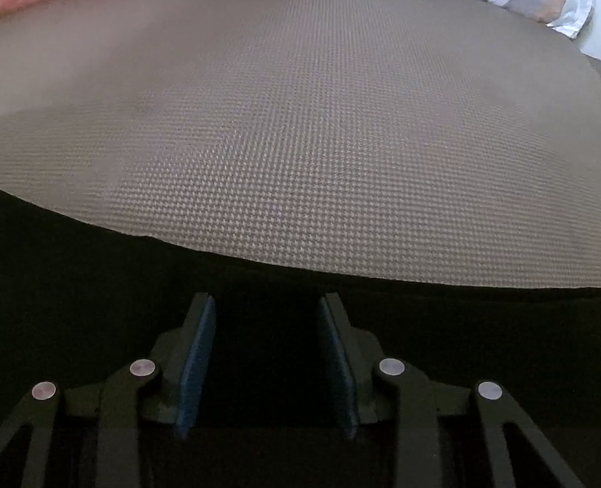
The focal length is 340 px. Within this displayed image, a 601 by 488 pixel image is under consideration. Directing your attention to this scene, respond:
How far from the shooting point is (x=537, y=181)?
0.17 meters

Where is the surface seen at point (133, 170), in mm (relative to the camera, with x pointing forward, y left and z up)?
(166, 91, 39)

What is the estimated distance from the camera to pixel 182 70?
0.20 meters

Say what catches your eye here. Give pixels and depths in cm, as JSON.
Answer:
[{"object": "mattress", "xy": [296, 117], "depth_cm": 18.4}]

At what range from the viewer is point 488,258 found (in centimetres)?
15.2

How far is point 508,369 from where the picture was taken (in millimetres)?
121

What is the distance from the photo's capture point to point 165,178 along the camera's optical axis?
6.48 inches

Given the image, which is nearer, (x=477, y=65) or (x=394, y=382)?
(x=394, y=382)

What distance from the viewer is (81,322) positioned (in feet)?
0.40

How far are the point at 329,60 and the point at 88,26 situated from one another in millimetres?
252

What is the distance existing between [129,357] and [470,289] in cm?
14.6

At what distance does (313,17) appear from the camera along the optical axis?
0.23 metres

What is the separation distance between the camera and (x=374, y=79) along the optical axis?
20.1 cm

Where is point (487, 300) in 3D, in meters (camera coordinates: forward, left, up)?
(0.135, -0.084, -0.027)

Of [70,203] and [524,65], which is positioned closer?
[70,203]

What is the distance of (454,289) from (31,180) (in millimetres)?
244

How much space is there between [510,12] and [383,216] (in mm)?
350

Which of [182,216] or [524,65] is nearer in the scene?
[182,216]
